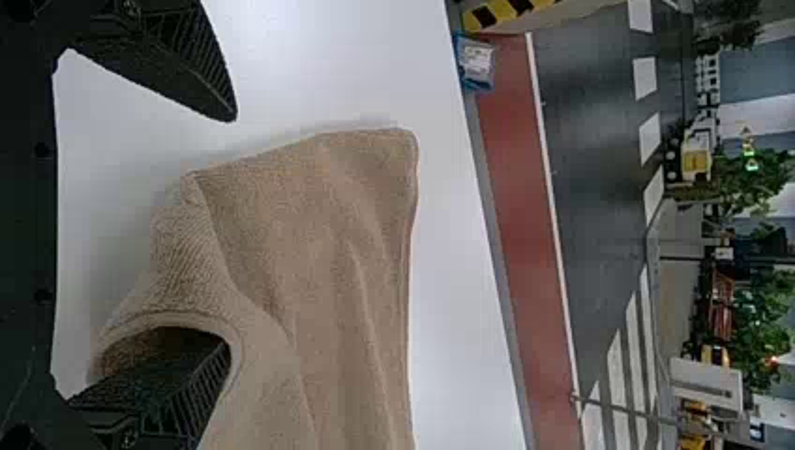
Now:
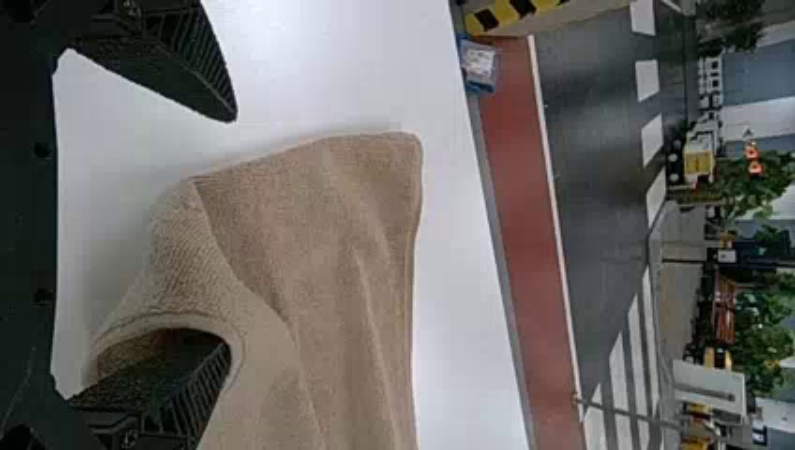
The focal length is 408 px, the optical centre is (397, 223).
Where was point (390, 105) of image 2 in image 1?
[386, 102]
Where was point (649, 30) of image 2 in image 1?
[647, 28]
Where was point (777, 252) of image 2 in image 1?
[774, 249]
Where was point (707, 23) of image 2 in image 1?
[705, 21]
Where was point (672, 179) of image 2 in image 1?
[669, 176]
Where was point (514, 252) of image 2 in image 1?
[512, 249]
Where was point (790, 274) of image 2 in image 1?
[787, 272]
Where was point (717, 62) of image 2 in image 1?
[714, 60]
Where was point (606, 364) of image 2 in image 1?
[604, 362]
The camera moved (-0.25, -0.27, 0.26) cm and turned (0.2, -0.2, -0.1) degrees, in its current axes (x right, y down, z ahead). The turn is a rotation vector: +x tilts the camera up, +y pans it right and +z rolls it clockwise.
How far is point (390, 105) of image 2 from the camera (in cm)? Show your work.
Same point in image 1: (386, 102)
Lens distortion: small
With the camera's turn undone = (386, 102) rotated by (-0.2, 0.2, 0.1) degrees = (388, 104)
Parallax in x = 388 - 390 = -2 px, too small to triangulate
Depth ~ 43.3 cm
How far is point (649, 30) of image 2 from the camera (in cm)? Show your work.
Same point in image 1: (647, 28)
Lens distortion: small
With the camera's turn undone = (647, 28) rotated by (-0.2, 0.2, 0.1) degrees = (649, 30)
Parallax in x = 649 - 649 = 0 px, too small to triangulate
Depth ~ 645.5 cm
